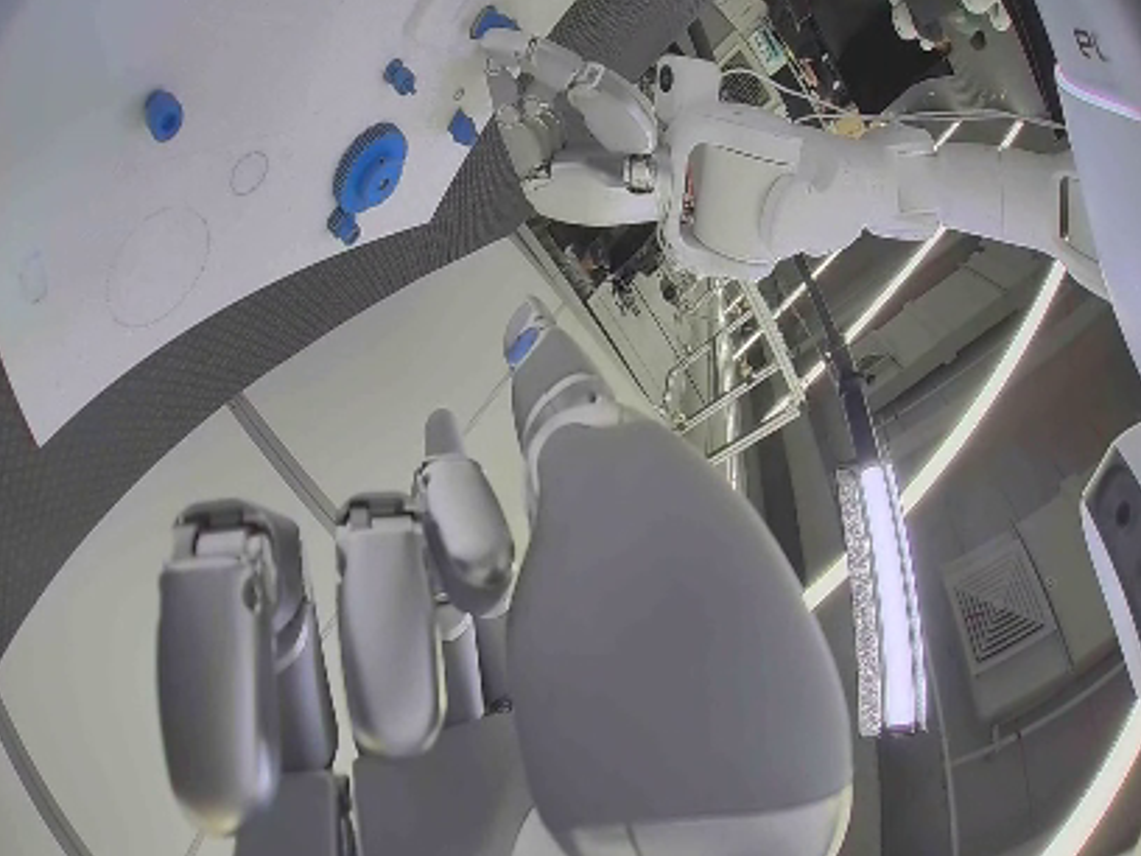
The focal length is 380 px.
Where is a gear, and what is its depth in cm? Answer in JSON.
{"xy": [370, 172], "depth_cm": 21.6}
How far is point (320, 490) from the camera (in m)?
0.935
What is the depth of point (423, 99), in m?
0.218
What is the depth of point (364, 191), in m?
0.224
